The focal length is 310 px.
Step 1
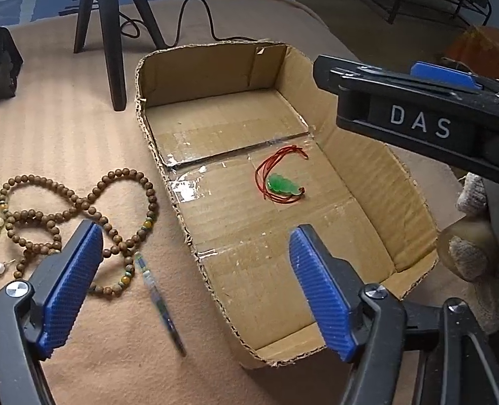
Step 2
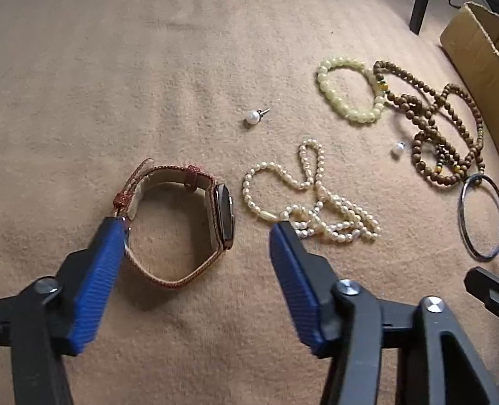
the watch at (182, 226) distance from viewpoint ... 15.8 cm.
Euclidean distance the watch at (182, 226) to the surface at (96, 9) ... 19.2 cm.
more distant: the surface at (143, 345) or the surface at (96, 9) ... The surface at (96, 9).
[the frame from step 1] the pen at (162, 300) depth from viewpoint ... 20.6 cm.
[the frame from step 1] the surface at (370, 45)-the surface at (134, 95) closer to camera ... The surface at (134, 95).
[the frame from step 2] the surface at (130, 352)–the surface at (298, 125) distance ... 16.3 cm.
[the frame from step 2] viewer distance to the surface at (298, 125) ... 19.5 cm.
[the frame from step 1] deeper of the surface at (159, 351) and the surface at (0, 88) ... The surface at (0, 88).
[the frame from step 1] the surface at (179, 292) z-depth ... 21.2 cm.
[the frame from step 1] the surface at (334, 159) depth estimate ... 29.8 cm.
